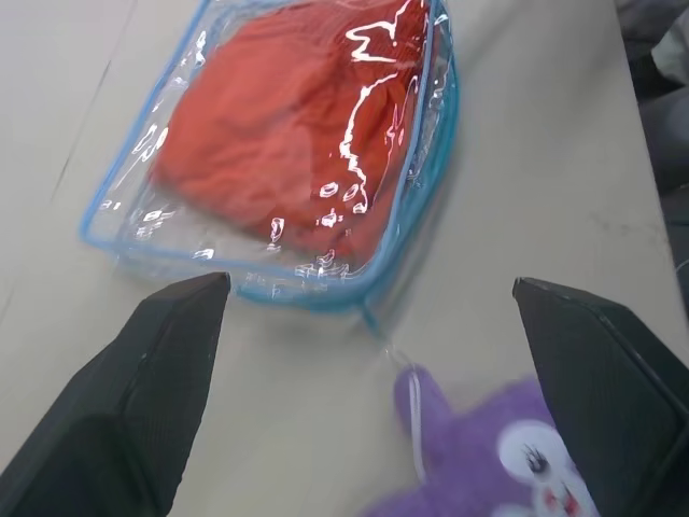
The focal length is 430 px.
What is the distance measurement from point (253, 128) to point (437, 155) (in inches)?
4.52

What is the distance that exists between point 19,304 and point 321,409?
234mm

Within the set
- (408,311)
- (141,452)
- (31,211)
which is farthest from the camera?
(31,211)

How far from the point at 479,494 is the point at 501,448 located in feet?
0.067

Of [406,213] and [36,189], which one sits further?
[36,189]

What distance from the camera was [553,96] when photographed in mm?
265

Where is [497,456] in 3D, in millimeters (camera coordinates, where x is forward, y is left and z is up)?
(174, -64, -81)

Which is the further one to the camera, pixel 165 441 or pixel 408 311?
pixel 408 311

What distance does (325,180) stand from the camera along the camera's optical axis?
0.243m

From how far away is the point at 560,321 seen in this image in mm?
83

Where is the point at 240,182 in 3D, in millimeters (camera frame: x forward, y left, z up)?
(253, 61, 46)

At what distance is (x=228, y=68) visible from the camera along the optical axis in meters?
0.294

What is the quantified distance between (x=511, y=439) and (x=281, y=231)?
0.154 meters

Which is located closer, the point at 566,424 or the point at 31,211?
the point at 566,424

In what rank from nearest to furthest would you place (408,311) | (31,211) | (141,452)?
(141,452) < (408,311) < (31,211)

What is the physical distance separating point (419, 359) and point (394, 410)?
0.028 m

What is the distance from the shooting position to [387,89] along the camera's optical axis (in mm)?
259

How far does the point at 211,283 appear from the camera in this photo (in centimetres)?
9.0

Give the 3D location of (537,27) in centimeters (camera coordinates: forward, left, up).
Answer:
(29.2, -13.5, 16.2)

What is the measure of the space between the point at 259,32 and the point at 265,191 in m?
0.139

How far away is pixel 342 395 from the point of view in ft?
0.708

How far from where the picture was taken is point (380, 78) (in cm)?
26.3

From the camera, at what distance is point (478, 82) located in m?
0.278
